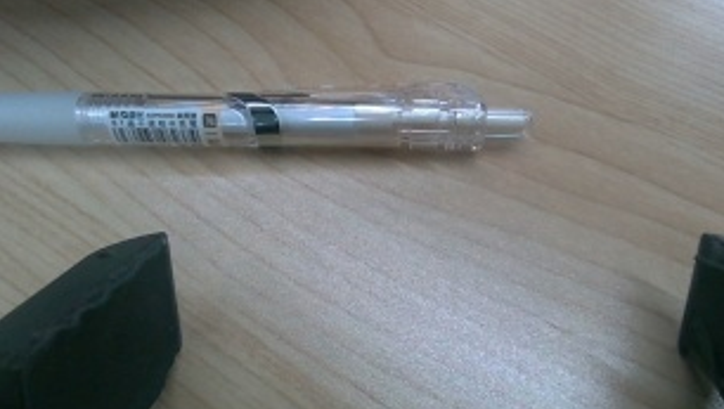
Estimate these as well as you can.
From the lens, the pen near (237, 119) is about 0.110 m away.
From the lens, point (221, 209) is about 0.111 m away.
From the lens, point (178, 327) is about 0.092 m away.
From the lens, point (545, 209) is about 0.108 m away.
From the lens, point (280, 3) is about 0.140 m away.
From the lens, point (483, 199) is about 0.109 m away.
